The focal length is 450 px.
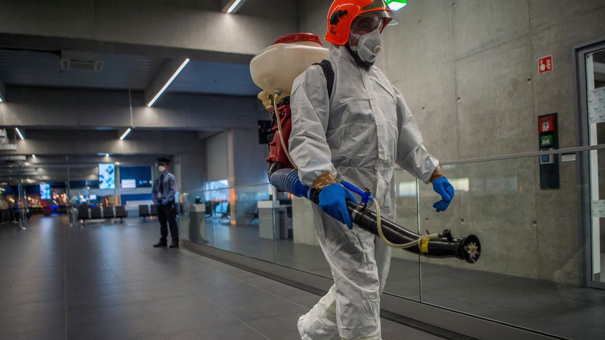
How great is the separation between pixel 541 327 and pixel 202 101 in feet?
49.8

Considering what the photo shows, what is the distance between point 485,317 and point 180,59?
9280 millimetres

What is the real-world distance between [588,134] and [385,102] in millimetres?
3036

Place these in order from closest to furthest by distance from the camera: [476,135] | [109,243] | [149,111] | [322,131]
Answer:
[322,131] < [476,135] < [109,243] < [149,111]

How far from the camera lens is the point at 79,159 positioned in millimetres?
28622

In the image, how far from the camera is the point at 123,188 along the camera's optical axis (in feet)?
94.0

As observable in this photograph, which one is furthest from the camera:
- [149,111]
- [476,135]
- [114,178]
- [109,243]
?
[114,178]

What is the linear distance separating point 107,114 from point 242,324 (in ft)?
42.4

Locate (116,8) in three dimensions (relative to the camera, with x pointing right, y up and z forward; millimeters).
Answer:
(-2956, 2576, 7084)

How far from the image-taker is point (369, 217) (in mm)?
1644

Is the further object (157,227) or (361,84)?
(157,227)

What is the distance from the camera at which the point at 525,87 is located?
181 inches

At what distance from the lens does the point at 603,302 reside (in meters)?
2.39

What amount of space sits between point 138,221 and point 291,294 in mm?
19411

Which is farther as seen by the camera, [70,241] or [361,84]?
[70,241]

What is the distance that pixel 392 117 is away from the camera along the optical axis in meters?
2.10

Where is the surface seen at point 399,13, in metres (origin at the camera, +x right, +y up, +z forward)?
(1.35, 2.18, 6.24)

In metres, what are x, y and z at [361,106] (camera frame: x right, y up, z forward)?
(0.26, 0.28, 2.00)

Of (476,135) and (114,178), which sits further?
(114,178)

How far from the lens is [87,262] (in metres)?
7.41

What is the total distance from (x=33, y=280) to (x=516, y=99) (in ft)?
20.5

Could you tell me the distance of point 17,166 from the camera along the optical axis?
27154 millimetres

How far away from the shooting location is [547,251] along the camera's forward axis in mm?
2685
